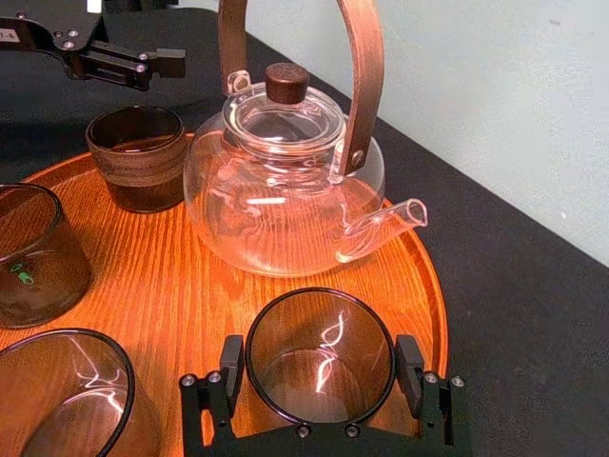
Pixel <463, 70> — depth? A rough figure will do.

0.35 m

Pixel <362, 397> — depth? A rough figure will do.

0.19 m

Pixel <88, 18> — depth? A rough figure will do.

0.25 m

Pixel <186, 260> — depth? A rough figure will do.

0.27 m

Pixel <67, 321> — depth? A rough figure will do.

0.23 m

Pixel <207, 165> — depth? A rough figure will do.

0.25 m

